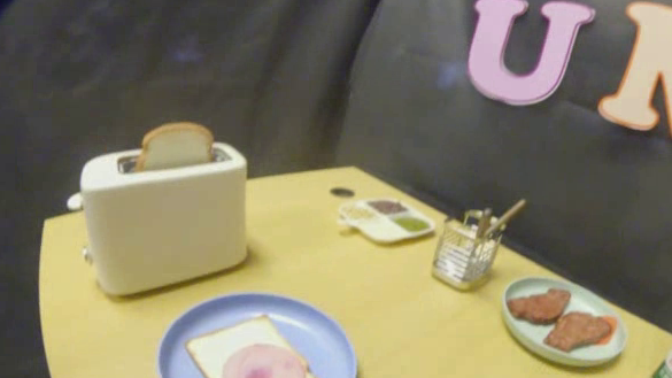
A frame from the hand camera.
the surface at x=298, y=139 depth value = 45 inches
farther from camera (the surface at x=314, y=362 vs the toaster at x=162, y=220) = the toaster at x=162, y=220
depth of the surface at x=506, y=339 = 16 inches
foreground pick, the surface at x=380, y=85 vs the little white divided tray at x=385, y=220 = the little white divided tray at x=385, y=220
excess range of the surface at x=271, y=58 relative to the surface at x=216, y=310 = 23 inches
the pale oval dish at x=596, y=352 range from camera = 14 inches
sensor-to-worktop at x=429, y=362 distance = 15 inches
